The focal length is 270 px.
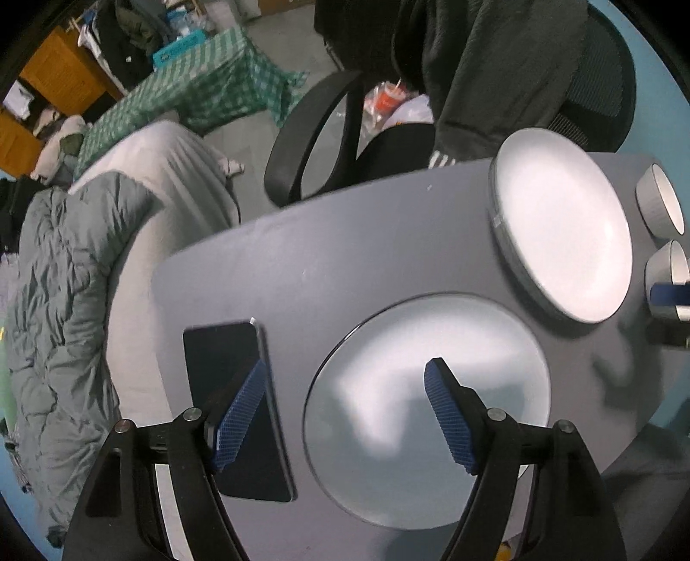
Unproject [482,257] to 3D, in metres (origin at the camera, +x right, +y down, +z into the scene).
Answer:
(0.104, -0.024, 0.175)

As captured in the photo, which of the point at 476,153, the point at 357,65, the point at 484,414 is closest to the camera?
the point at 484,414

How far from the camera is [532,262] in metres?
0.151

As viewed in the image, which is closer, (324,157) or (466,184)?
(466,184)

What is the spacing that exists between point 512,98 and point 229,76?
1070 millimetres

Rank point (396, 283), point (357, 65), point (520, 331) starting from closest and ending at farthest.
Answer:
1. point (520, 331)
2. point (396, 283)
3. point (357, 65)

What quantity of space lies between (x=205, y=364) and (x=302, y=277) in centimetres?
9.7

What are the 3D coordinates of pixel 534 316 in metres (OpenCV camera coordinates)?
(0.150, 0.021, 0.166)

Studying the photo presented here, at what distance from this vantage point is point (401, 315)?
0.491ft

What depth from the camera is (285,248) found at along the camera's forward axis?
0.608 feet

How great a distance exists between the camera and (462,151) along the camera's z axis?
37.6 cm

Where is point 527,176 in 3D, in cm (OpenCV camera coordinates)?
(14.9, -9.1, 15.9)

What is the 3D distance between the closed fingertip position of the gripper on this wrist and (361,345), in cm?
2.2

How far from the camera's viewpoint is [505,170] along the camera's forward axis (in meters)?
0.145

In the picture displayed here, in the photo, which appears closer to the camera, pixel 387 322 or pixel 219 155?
pixel 387 322

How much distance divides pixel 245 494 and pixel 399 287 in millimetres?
202

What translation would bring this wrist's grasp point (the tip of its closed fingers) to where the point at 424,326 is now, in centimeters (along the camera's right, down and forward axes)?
(5.0, -1.3, 2.2)

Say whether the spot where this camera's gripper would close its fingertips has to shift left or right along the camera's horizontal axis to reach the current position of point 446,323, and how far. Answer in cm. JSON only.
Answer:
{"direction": "right", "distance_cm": 6.3}

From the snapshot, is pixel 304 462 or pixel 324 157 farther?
pixel 324 157

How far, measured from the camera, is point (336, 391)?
148 millimetres

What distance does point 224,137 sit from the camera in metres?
0.992

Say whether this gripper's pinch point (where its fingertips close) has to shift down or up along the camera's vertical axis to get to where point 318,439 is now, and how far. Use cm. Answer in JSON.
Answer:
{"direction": "down", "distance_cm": 5.6}

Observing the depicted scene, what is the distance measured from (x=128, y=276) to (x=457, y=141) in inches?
28.51

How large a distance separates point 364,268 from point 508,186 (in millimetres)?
121

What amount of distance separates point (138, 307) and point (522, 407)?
2.126 feet

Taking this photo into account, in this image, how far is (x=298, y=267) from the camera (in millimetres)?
182

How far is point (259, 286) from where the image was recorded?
0.182 metres
